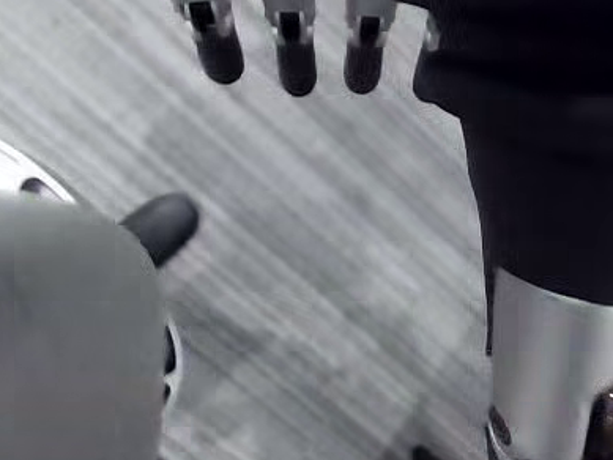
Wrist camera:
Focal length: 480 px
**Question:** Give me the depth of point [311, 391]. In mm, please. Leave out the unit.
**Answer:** 632

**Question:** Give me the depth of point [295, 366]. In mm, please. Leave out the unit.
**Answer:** 628

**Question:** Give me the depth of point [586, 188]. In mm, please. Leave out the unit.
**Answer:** 57

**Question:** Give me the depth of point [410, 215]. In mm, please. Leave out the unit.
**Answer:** 672

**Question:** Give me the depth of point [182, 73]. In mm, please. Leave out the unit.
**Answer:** 595

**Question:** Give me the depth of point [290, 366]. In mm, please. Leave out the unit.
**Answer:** 627

